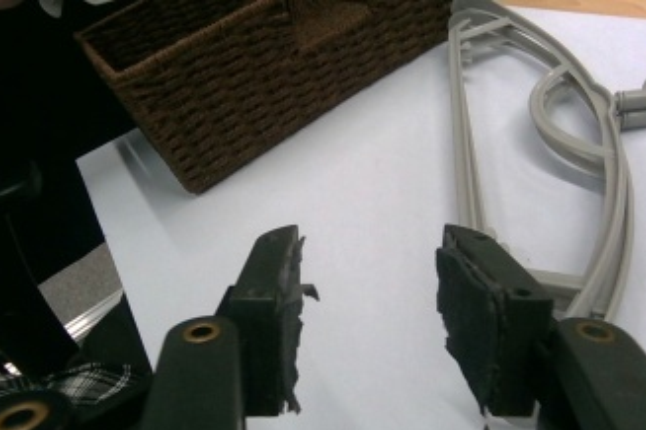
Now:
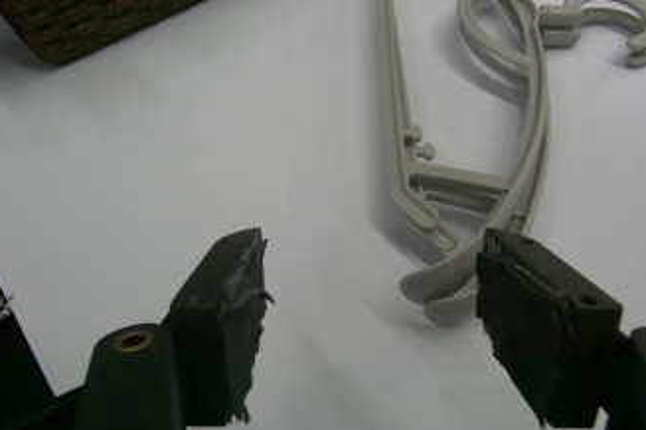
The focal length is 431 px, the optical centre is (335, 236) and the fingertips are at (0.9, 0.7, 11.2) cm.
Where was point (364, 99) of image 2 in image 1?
[443, 200]
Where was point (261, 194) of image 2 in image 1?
[353, 297]
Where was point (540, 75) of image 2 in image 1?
[616, 159]
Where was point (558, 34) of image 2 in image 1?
[640, 115]
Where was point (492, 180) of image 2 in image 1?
[573, 279]
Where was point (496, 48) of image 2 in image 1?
[566, 140]
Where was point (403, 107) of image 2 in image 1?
[477, 199]
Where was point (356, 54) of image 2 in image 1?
[436, 157]
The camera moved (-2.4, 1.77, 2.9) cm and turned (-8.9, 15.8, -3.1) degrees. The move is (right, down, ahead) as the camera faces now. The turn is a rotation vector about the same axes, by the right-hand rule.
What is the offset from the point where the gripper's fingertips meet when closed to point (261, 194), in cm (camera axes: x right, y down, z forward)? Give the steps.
Match in image 1: (353, 297)
Lens distortion: small
Corrected for the turn = (353, 297) rotated by (8.9, -15.8, 3.1) degrees = (231, 228)
Shift in y = 228 - 194 = 34 px
Pixels from centre = 228 - 236 = -8 px
Depth = (focal length * move down - pixels from centre * move ahead) / shift = (431 * 1.77 - (-8) * 2.9) / 34 = (762.87 - (-23.2)) / 34 = 786.07 / 34 = 23.1 cm
Right of the camera = (x - centre x) * depth / focal length = (261 - 335) * 23.1 / 431 = -4.0 cm
Down from the camera = (y - centre y) * depth / focal length = (194 - 236) * 23.1 / 431 = -2.3 cm
From the fingertips = (right, down, depth) - fingertips = (-4.0, -2.3, 23.1) - (0.9, 0.7, 11.2) = (-4.9, -3.0, 11.9) cm
If I closed now, would that point be between the fingertips? no
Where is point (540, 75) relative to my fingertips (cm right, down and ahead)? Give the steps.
Match in image 1: (616, 159)
Lens distortion: small
Corrected for the turn = (616, 159) rotated by (8.9, -15.8, 3.1) degrees = (481, 113)
Shift in x = 481 - 540 = -59 px
Pixels from centre = 481 - 335 = 146 px
Depth = (focal length * move right - pixels from centre * move ahead) / shift = (431 * (-2.4) - 146 * 2.9) / (-59) = (-1034.4 - 423.4) / (-59) = -1457.8 / (-59) = 24.7 cm
Right of the camera = (x - centre x) * depth / focal length = (540 - 335) * 24.7 / 431 = 11.7 cm
Down from the camera = (y - centre y) * depth / focal length = (75 - 236) * 24.7 / 431 = -9.2 cm
From the fingertips = (right, down, depth) - fingertips = (11.7, -9.2, 24.7) - (0.9, 0.7, 11.2) = (10.8, -9.9, 13.5) cm
If I closed now, would that point be between the fingertips? no
